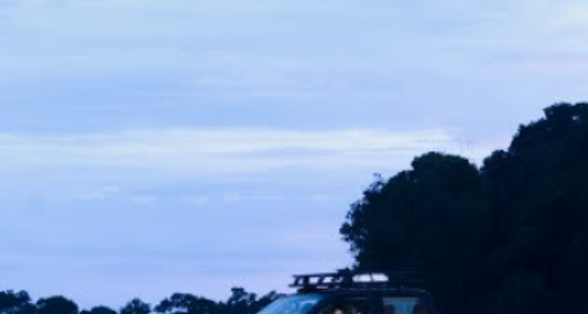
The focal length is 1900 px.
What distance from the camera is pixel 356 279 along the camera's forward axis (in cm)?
2691

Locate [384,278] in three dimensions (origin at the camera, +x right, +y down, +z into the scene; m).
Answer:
(1.29, 1.72, 26.92)

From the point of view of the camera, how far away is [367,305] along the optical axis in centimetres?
2693

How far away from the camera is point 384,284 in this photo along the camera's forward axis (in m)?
27.0

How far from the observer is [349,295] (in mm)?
26756

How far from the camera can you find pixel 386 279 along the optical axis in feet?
88.6

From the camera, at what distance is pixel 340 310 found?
26.7 meters

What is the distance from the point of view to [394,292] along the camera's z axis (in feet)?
89.3

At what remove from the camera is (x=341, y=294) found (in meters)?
26.7

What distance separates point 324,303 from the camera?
26525 millimetres
